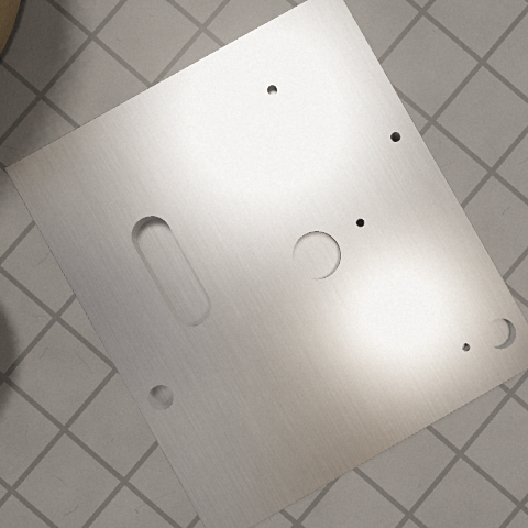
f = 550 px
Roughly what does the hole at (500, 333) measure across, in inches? 0.6 inches
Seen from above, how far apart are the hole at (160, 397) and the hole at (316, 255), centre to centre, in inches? 4.1 inches
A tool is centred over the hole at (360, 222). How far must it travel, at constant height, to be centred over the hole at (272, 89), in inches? 3.1 inches
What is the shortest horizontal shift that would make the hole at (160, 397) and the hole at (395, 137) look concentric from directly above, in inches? 6.8 inches
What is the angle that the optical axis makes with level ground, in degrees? 88°
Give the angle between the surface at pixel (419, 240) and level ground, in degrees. 0°
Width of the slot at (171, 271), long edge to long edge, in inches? 0.8 inches
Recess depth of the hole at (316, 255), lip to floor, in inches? 0.2 inches
